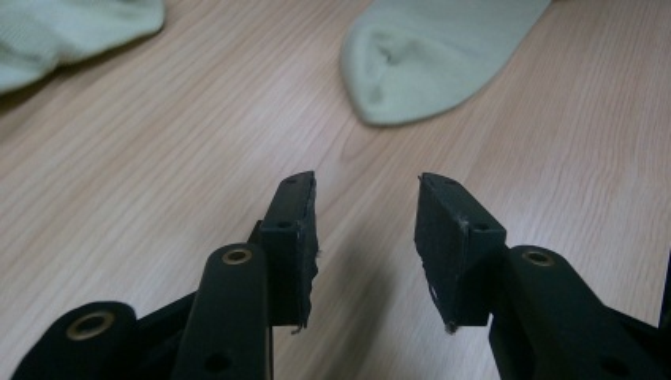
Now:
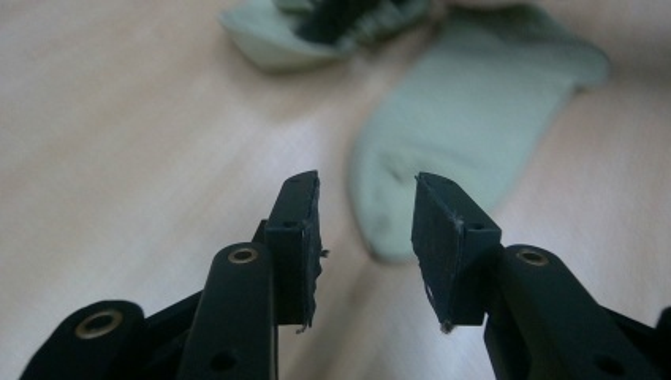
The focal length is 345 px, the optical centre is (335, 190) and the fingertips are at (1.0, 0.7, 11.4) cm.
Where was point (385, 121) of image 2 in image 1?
[376, 11]
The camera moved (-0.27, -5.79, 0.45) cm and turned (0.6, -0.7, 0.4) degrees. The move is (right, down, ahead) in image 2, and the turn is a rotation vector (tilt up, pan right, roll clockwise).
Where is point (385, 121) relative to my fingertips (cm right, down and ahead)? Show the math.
Same point in image 1: (376, 11)
Lens distortion: small
Corrected for the turn = (376, 11) rotated by (-0.6, 0.7, -0.4) degrees = (379, 15)
Shift in y = 15 − 121 = -106 px
Pixels from centre = 15 − 190 = -175 px
Depth = (focal length × move down − pixels from centre × move ahead) / shift = (345 × (-5.79) − (-175) × 0.45) / (-106) = (-1997.55 − (-78.75)) / (-106) = -1918.8 / (-106) = 18.1 cm
Right of the camera = (x − centre x) × depth / focal length = (385 − 335) × 18.1 / 345 = 2.6 cm
Down from the camera = (y − centre y) × depth / focal length = (121 − 190) × 18.1 / 345 = -3.6 cm
From the fingertips = (right, down, depth) − fingertips = (2.6, -3.6, 18.1) − (1.0, 0.7, 11.4) = (1.6, -4.3, 6.7) cm
Between the fingers? no
